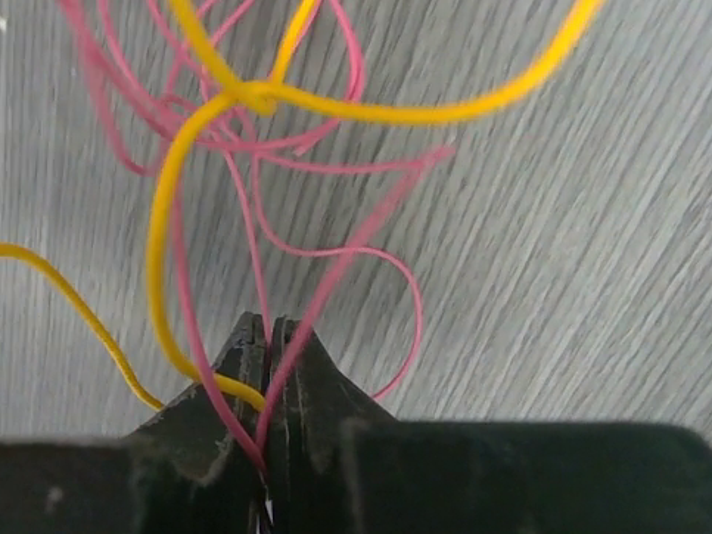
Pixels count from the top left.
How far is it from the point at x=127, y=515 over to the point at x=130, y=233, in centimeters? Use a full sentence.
distance from the point at x=127, y=515 to the point at x=130, y=233 is roughly 13.1 centimeters
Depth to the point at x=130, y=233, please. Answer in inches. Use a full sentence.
The distance from the camera to the point at x=130, y=233 is 6.0 inches.
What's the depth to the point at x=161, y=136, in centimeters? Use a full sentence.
The point at x=161, y=136 is at a depth of 13.9 centimeters.
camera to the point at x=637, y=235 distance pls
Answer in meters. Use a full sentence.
The camera sees the point at x=637, y=235 at a depth of 0.143 meters.
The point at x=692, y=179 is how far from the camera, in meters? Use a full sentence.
The camera sees the point at x=692, y=179 at a depth of 0.136 meters.
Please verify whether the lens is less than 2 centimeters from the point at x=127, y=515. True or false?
false
